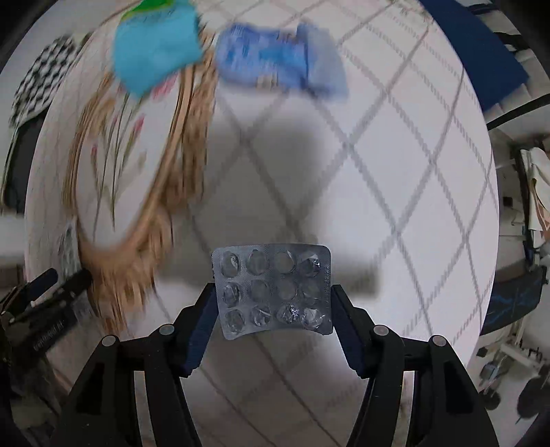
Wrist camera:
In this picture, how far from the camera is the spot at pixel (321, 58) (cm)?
13.2
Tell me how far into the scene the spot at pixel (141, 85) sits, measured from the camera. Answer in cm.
14.8
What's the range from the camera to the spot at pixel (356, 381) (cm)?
13.6
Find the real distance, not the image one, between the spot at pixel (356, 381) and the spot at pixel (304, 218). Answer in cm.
14.2
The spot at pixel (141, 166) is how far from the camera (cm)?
15.1
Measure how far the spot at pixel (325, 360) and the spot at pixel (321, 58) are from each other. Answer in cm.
24.7
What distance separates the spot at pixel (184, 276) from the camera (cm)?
14.8
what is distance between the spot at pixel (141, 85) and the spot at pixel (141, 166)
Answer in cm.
9.9
